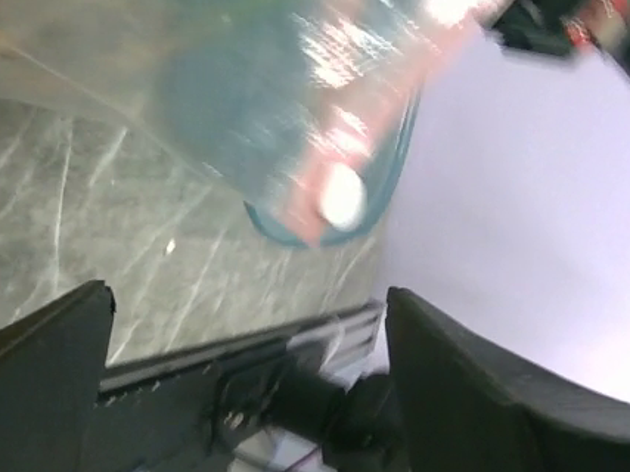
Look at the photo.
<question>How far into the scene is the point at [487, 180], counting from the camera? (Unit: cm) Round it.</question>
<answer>Around 75 cm.</answer>
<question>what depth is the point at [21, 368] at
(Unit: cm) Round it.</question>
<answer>It's 9 cm away.</answer>
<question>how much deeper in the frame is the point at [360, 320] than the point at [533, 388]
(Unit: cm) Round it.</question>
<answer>That's about 66 cm.</answer>
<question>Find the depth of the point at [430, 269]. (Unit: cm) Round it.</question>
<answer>The camera is 78 cm from the point at [430, 269].</answer>
